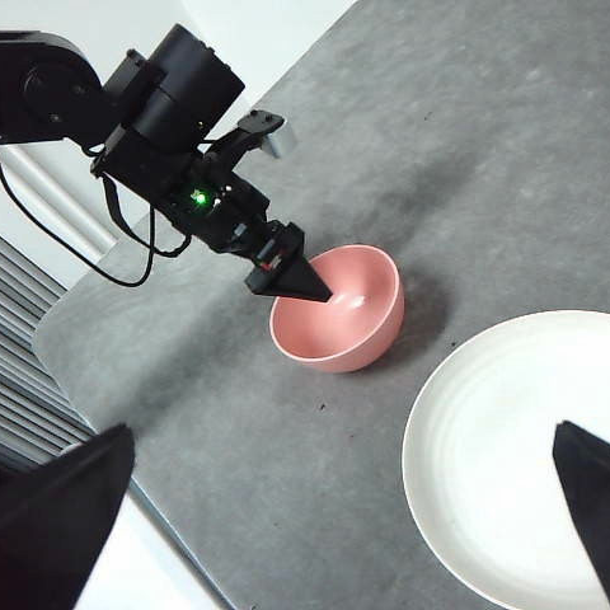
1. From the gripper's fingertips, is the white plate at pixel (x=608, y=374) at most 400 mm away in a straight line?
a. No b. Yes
b. Yes
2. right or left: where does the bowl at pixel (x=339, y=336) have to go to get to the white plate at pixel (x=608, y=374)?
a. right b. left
a. right
